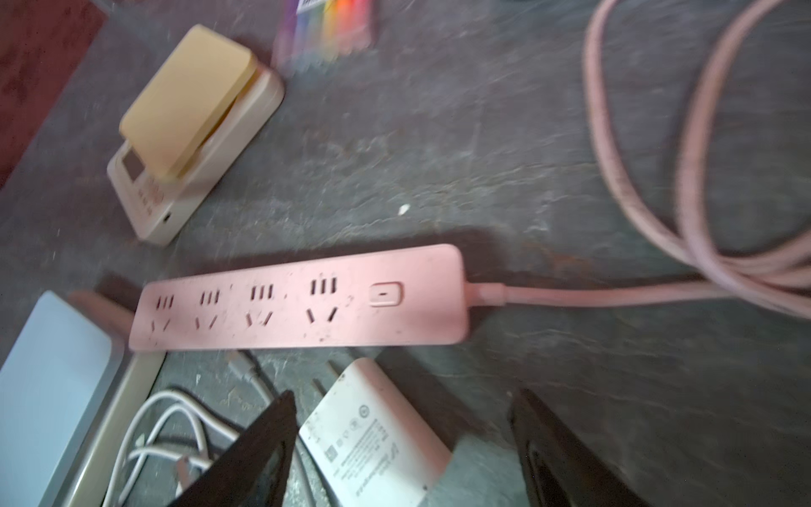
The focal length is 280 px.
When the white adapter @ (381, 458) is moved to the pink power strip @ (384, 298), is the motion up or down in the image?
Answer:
up
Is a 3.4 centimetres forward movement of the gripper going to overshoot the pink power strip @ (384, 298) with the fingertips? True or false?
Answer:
false
